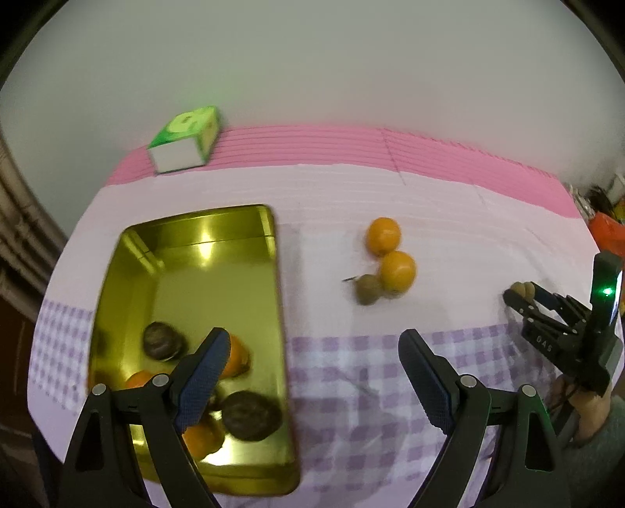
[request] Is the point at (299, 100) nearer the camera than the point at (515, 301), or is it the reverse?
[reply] The point at (515, 301).
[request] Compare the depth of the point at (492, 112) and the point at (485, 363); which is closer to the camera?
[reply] The point at (485, 363).
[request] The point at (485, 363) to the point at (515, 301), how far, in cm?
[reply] 7.9 centimetres.
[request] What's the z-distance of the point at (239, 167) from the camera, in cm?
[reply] 33.1 centimetres.
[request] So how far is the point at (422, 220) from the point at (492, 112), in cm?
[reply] 36.5 centimetres.
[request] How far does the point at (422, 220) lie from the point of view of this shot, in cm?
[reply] 27.7 centimetres.
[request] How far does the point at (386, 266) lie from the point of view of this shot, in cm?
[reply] 20.7 centimetres.
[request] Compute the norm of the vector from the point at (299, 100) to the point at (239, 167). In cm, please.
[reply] 17.7 centimetres.
